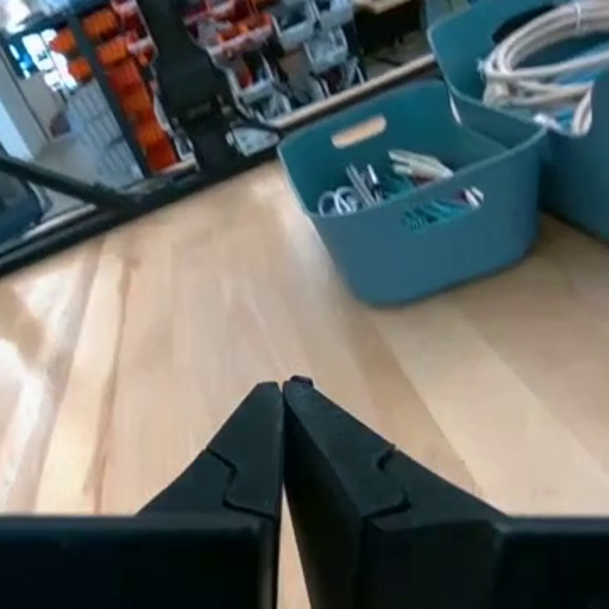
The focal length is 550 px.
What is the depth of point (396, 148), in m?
0.475
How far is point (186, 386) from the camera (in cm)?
37.6
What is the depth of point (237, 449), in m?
0.074
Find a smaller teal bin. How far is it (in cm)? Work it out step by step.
Location: (400, 263)
Edge pixels: (318, 234), (542, 139)
Size in pixels = sqrt((542 - 318)**2 + (234 - 139)**2) = 243 px
Real size ~ 13.1 cm
Distance = focal length * real size / size in pixels = 550 * 13.1 / 243 = 29.7 cm
